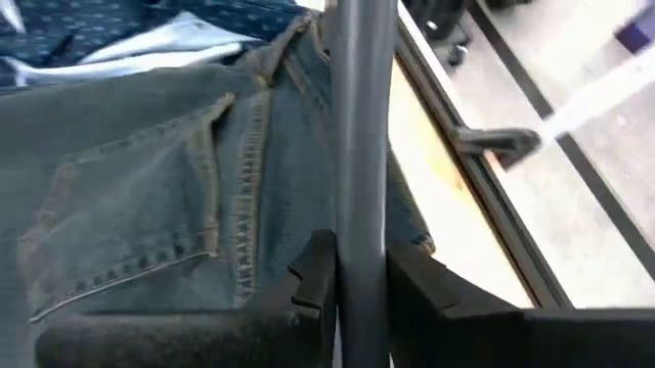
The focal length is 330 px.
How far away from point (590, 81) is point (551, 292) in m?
1.57

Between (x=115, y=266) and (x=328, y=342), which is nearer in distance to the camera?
(x=328, y=342)

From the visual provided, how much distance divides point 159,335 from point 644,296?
1605 millimetres

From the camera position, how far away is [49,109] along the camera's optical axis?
0.23m

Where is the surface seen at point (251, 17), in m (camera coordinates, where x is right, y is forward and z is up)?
(-0.069, 0.303, 0.154)

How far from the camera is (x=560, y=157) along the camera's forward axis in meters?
1.28

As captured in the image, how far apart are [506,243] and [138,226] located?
0.963 ft

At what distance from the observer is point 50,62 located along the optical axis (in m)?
0.28

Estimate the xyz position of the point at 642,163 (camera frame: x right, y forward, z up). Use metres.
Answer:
(1.250, 1.298, 0.088)

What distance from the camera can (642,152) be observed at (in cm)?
131.2

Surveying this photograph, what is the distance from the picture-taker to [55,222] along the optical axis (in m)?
0.20

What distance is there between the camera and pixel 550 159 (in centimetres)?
127.2

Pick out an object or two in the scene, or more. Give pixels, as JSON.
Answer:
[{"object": "black plastic hanger", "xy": [360, 122]}]

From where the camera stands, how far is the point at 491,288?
28.4 cm

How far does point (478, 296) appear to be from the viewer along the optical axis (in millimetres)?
62

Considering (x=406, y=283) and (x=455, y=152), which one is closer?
(x=406, y=283)

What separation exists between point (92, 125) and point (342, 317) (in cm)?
23.3

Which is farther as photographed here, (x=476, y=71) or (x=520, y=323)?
(x=476, y=71)
